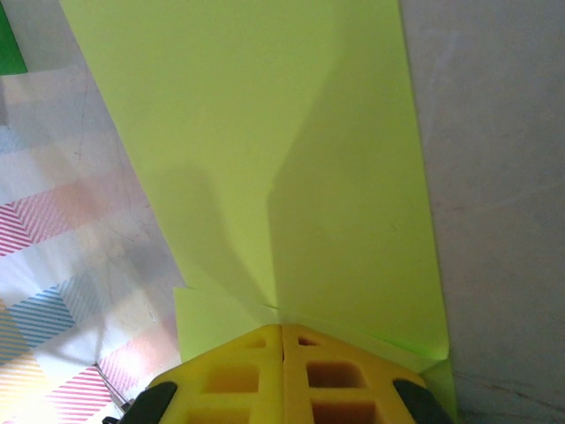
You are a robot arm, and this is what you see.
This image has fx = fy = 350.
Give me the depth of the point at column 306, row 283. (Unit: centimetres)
About 7.7 centimetres
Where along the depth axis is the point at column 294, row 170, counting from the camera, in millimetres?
About 66 millimetres
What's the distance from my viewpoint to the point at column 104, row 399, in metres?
About 0.687 metres
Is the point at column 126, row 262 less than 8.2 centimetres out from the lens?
No
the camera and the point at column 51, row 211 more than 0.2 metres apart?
Yes
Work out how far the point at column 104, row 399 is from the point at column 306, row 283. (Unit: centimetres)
About 79.1 centimetres
